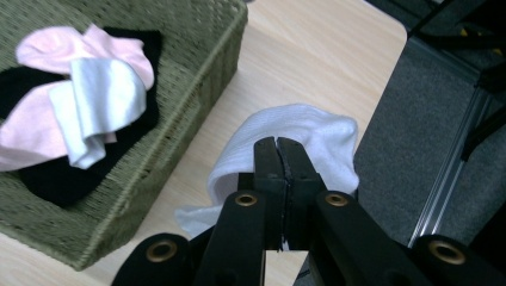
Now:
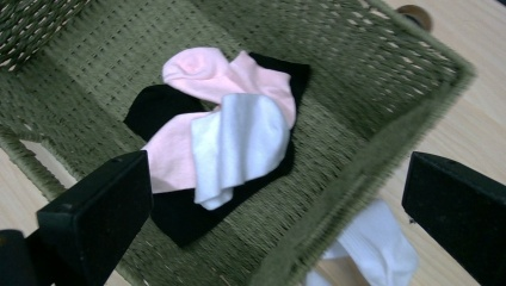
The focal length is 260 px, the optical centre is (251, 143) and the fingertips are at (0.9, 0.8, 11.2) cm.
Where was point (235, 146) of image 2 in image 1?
[90, 102]
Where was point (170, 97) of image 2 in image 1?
[29, 77]
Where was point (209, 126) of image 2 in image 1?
[66, 93]
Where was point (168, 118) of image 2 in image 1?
[24, 93]
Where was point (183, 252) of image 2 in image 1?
[68, 212]
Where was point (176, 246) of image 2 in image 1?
[58, 208]
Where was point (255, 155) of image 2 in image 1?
[114, 109]
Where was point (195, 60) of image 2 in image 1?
[50, 39]
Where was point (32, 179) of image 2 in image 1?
out of view
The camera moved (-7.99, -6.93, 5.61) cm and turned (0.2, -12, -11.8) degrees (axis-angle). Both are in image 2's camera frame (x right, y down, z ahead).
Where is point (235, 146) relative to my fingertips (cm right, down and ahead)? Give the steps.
Match in image 1: (90, 102)
Lens distortion: small
Corrected for the turn = (90, 102) rotated by (-0.2, 12, 11.8) degrees = (167, 83)
Parallax in x = 167 − 235 = -68 px
Pixels from centre = 167 − 251 = -84 px
Depth = (focal length × move right − pixels from centre × move ahead) / parallax = (260 × (-7.99) − (-84) × 5.61) / (-68) = (-2077.4 − (-471.24)) / (-68) = -1606.16 / (-68) = 23.6 cm
Right of the camera = (x − centre x) × depth / focal length = (235 − 251) × 23.6 / 260 = -1.5 cm
Down from the camera = (y − centre y) × depth / focal length = (146 − 143) × 23.6 / 260 = 0.3 cm
Offset = (right, down, depth) − fingertips = (-1.5, 0.3, 23.6) − (0.9, 0.8, 11.2) = (-2.4, -0.5, 12.4) cm
Between the fingers? no
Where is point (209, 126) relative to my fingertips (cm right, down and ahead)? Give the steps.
Match in image 1: (66, 93)
Lens distortion: small
Corrected for the turn = (66, 93) rotated by (-0.2, 12, 11.8) degrees = (150, 72)
Parallax in x = 150 − 209 = -59 px
Pixels from centre = 150 − 251 = -101 px
Depth = (focal length × move right − pixels from centre × move ahead) / parallax = (260 × (-7.99) − (-101) × 5.61) / (-59) = (-2077.4 − (-566.61)) / (-59) = -1510.79 / (-59) = 25.6 cm
Right of the camera = (x − centre x) × depth / focal length = (209 − 251) × 25.6 / 260 = -4.1 cm
Down from the camera = (y − centre y) × depth / focal length = (126 − 143) × 25.6 / 260 = -1.7 cm
Offset = (right, down, depth) − fingertips = (-4.1, -1.7, 25.6) − (0.9, 0.8, 11.2) = (-5.0, -2.5, 14.4) cm
Between the fingers? no
